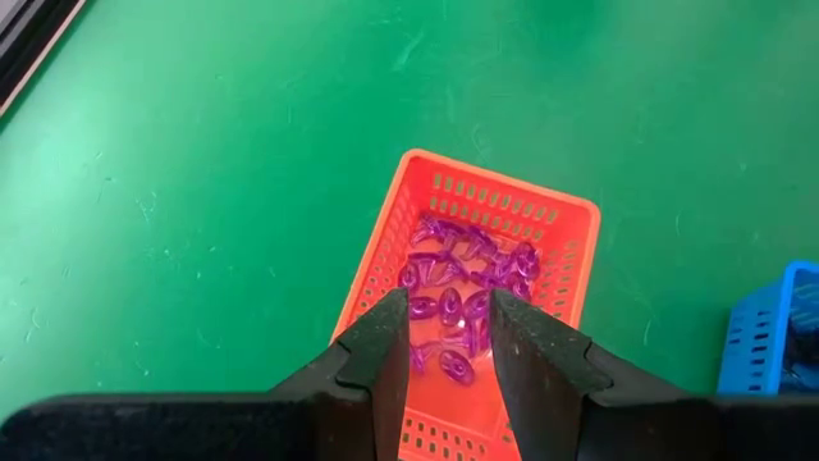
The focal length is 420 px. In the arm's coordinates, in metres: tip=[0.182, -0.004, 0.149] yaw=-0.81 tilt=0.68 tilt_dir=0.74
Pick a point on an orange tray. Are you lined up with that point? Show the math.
Orange tray: pixel (456, 420)
Spot straight below the gripper: (425, 347)
Gap right in the picture ≈ 0.018 m
Gap up in the picture ≈ -0.042 m
Picture right, in the arm's axes = (cos(yaw), sin(yaw)) = (cos(-0.81), sin(-0.81)) = (0.689, -0.724)
Picture up, in the arm's axes = (-sin(yaw), cos(yaw)) = (0.724, 0.689)
Move = gap right · picture right + gap up · picture up = 0.018 · (0.689, -0.724) + (-0.042) · (0.724, 0.689) = (-0.018, -0.042) m
Target = tip + move = (0.182, -0.004) + (-0.018, -0.042) = (0.164, -0.046) m
Distance to move = √((-0.018)² + (-0.042)²) = 0.046 m
Lined up (within 0.02 m)? 0.046 ≥ 0.02, so no
